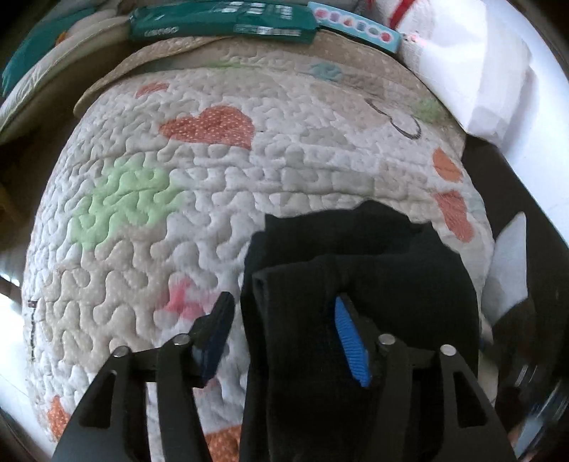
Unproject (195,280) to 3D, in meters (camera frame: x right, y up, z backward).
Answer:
(-0.057, -0.027, -0.132)

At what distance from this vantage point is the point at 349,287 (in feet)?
0.370

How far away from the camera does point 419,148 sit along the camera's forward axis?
10.75 inches

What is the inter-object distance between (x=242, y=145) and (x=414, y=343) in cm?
19.9

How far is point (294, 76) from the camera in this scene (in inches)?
10.86

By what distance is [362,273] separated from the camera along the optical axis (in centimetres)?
11.7

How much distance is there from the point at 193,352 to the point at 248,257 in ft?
0.268

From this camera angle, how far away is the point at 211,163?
0.167 meters

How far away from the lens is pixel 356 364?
0.073m

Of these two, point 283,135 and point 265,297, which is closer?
point 265,297

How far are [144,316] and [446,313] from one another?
0.196 m

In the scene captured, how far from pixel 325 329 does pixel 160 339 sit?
0.098 m

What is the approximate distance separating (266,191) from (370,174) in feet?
0.352

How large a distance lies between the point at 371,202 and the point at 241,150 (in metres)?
0.123

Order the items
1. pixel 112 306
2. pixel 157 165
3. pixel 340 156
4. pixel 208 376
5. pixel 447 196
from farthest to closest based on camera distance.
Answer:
pixel 447 196, pixel 340 156, pixel 157 165, pixel 112 306, pixel 208 376

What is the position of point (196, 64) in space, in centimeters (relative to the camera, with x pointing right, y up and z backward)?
(-13.8, 27.9, -24.5)

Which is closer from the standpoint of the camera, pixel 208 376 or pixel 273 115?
pixel 208 376

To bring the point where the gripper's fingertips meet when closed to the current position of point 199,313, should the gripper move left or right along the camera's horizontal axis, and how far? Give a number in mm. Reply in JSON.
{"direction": "left", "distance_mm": 52}

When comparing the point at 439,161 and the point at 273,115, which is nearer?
the point at 273,115

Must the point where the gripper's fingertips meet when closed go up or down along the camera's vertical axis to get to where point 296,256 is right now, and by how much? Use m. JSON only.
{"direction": "up", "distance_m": 0.023}

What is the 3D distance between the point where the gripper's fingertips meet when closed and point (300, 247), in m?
0.034

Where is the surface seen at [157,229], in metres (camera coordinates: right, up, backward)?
(-0.089, 0.007, -0.135)

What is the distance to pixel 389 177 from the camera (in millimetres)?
206

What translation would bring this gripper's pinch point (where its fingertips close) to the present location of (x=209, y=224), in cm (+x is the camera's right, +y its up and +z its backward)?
(-5.2, 4.5, -2.0)

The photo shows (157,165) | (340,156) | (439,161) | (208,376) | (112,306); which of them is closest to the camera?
(208,376)

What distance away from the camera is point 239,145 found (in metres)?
0.178

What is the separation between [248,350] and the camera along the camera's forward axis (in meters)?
0.123
